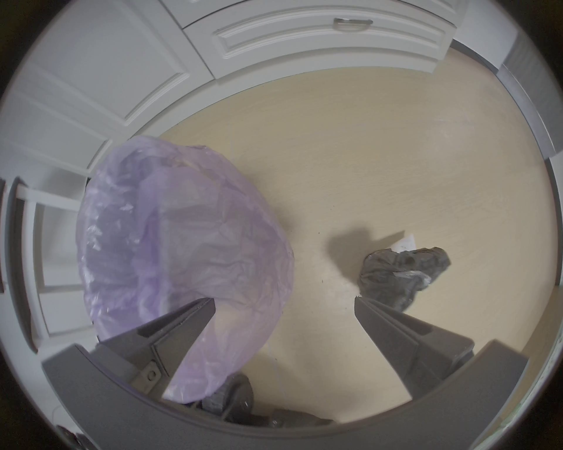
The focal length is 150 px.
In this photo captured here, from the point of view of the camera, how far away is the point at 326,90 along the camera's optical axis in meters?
0.325

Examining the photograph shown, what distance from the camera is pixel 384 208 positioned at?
271mm

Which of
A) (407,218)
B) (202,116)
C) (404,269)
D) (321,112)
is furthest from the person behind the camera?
(202,116)

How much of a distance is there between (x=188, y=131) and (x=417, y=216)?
67.6cm

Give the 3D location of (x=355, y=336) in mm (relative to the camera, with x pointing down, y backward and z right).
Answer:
(228, -252, 153)

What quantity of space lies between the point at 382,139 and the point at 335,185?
0.172 metres

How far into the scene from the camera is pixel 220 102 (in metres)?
0.395

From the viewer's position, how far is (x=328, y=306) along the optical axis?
0.272 meters

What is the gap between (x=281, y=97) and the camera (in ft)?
1.146

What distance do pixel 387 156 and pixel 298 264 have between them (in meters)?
0.308

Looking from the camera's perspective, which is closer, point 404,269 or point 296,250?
point 404,269

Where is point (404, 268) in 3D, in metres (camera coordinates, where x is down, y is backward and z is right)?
(0.044, -0.127, 0.127)

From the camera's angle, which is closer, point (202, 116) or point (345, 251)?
point (345, 251)

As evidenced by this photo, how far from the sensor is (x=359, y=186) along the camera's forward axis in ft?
0.938

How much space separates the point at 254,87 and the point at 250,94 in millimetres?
34

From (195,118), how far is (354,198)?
551 mm

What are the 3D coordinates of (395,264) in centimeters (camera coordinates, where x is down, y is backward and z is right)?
(4.2, -13.8, 12.4)

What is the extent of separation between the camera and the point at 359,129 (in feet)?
0.973

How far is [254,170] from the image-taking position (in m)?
0.337

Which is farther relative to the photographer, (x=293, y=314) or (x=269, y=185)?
(x=269, y=185)

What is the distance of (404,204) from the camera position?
0.262 meters

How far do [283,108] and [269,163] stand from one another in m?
0.171

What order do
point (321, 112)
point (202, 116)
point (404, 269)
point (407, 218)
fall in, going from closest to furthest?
point (404, 269)
point (407, 218)
point (321, 112)
point (202, 116)
